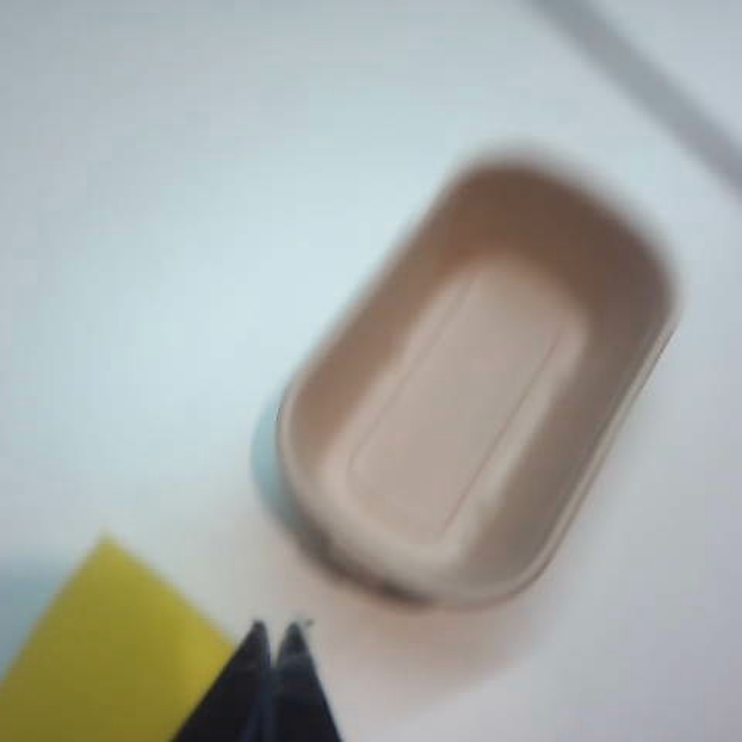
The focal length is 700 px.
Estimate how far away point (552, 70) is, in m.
0.40
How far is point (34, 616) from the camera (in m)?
0.27
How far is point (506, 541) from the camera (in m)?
0.29
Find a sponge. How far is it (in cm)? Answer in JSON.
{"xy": [96, 663], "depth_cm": 23.7}
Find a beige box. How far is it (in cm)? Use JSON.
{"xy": [483, 379], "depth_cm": 32.9}
